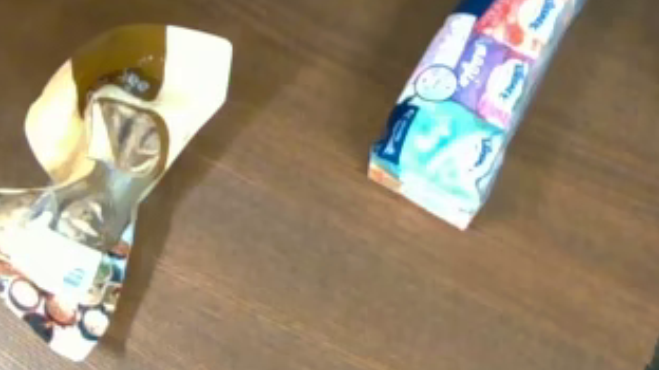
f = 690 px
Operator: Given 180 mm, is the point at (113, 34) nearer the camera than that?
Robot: no
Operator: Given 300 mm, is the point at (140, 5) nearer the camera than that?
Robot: no
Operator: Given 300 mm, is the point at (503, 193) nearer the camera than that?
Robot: no
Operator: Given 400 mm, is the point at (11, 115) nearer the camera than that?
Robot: no
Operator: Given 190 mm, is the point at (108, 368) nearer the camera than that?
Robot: no
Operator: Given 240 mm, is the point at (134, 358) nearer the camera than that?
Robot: no
